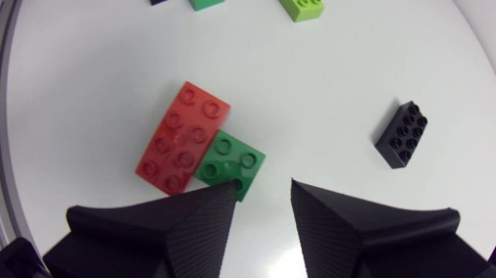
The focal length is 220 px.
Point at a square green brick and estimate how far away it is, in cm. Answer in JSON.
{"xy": [228, 162], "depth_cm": 12.0}
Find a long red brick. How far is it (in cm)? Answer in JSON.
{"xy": [182, 138], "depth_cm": 11.8}
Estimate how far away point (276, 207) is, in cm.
16.0
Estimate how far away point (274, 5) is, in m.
0.20
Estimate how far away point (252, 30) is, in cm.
19.0
